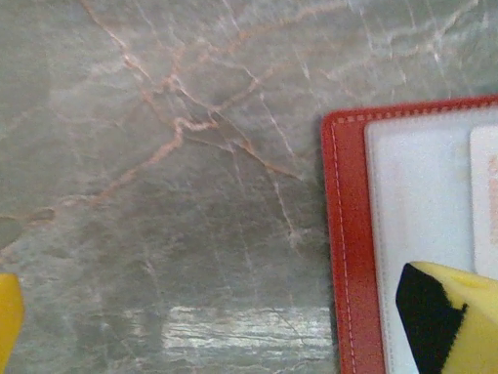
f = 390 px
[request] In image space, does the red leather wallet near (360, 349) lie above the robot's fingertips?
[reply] no
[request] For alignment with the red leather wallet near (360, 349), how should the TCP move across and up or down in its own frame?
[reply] right 5.2 centimeters, then down 4.8 centimeters
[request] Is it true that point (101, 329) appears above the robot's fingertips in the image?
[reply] no
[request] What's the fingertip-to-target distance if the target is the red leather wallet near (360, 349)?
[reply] approximately 7.3 centimeters
